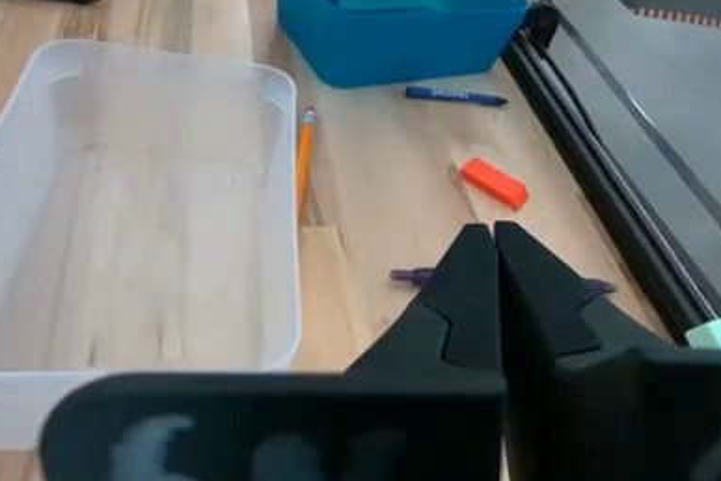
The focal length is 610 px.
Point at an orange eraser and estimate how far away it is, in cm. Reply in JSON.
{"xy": [483, 176], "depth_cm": 41.4}
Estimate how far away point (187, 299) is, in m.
0.29
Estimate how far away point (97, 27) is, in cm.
42.9
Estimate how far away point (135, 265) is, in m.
0.29
